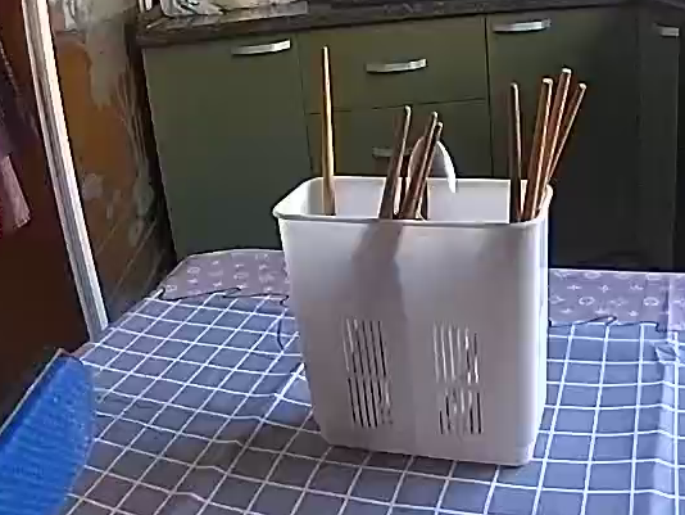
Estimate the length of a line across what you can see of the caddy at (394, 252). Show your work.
Real size: about 14.3 cm
Opposite edges: (279, 237), (548, 272)
Apparent size = sqrt((548 - 279)^2 + (272 - 237)^2) = 271 px
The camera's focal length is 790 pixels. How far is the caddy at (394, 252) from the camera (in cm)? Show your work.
Distance from the camera = focal length * real size / apparent size = 790 * 14.3 / 271 = 41.7 cm
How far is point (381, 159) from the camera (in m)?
2.053
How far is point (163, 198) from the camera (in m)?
2.135
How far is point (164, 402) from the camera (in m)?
0.518
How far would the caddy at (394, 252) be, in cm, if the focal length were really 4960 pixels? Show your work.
Distance from the camera = focal length * real size / apparent size = 4960 * 14.3 / 271 = 261.7 cm
